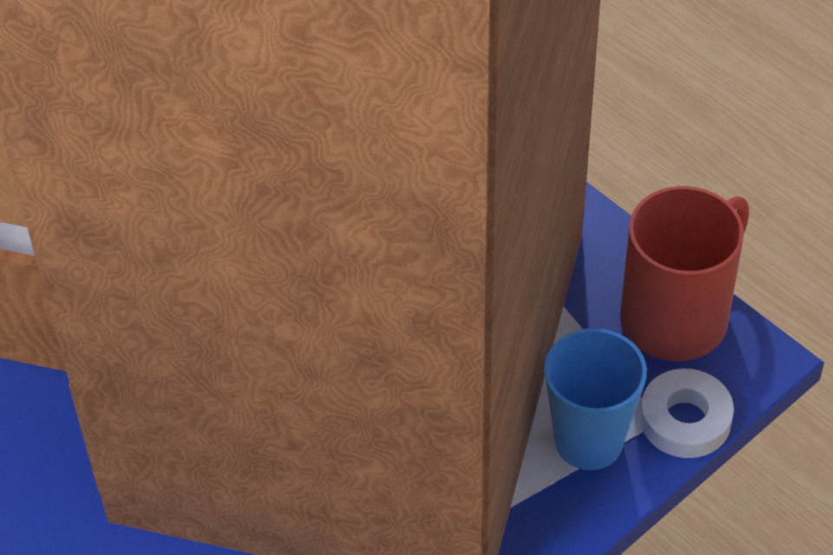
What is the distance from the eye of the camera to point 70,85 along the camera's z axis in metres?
1.090

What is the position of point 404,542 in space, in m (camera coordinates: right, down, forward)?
(-0.008, 0.186, 1.394)

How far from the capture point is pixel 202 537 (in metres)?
1.464

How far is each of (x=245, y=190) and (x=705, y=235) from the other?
54.7 cm

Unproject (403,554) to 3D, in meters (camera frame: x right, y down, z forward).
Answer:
(-0.010, 0.197, 1.408)

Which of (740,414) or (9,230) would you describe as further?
(740,414)

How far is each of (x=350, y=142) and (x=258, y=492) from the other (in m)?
0.401

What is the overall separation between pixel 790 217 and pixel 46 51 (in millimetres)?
1509

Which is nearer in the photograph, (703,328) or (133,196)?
(133,196)

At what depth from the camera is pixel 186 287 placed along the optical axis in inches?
47.83

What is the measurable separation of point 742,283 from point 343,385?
1195 millimetres

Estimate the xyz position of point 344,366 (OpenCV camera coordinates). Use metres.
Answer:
(-0.045, 0.056, 1.239)

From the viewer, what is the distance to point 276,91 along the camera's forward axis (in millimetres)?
1050

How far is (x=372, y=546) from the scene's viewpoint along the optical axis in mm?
1411

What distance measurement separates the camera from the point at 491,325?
1.175 metres

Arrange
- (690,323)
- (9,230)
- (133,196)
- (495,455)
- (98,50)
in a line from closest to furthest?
(98,50) → (133,196) → (495,455) → (9,230) → (690,323)

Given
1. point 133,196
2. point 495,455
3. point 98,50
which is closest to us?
point 98,50

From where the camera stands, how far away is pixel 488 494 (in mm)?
1326

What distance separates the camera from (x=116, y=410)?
53.23 inches

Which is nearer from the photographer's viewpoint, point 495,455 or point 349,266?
point 349,266

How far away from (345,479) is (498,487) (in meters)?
0.110

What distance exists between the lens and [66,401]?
155.4 cm

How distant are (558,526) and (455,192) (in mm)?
468
